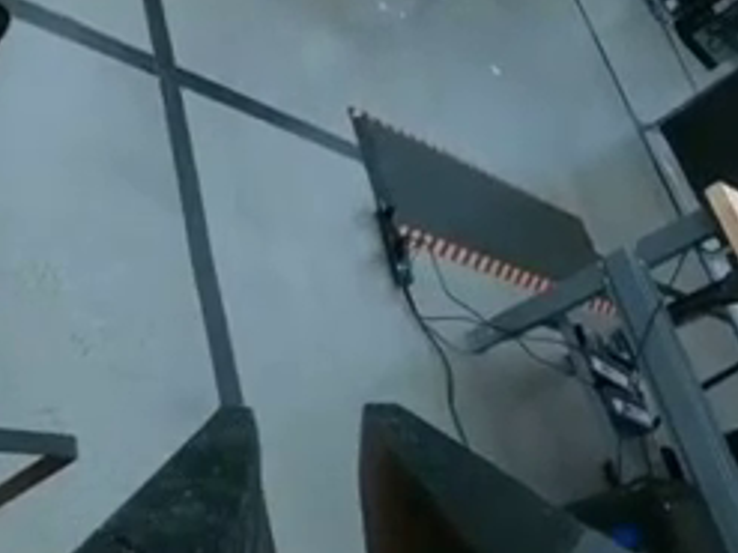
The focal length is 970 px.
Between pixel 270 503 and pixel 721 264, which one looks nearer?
pixel 270 503

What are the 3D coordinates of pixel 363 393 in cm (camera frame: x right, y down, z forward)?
(-2.4, 28.7, 241.1)

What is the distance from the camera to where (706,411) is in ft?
7.454

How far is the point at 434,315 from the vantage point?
2.812 m

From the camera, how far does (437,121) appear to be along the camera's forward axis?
3.477 metres

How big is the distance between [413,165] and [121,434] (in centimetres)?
164.7

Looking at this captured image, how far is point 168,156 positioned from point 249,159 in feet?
0.968

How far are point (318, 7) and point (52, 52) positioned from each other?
1.292 m

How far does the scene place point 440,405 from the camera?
2.627 meters

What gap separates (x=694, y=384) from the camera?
7.623 ft

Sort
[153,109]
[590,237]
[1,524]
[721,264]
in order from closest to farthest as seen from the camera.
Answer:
[1,524] < [153,109] < [721,264] < [590,237]

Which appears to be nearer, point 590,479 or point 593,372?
point 593,372

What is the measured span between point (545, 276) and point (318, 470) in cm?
156.3

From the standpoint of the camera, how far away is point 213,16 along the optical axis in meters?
2.739

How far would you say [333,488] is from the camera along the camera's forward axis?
2158 mm

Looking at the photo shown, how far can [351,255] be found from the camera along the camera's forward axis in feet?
8.716

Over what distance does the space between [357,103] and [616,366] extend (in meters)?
1.119

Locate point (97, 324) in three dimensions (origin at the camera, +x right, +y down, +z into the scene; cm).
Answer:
(-54.1, 9.5, 186.5)

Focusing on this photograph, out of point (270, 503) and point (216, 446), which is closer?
point (216, 446)

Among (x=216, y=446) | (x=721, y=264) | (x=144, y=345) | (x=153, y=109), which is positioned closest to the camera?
(x=216, y=446)

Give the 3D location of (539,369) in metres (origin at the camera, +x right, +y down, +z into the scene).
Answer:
(0.509, 0.287, 3.117)

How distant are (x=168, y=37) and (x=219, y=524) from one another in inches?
102.03

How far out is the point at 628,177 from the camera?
4.659 meters
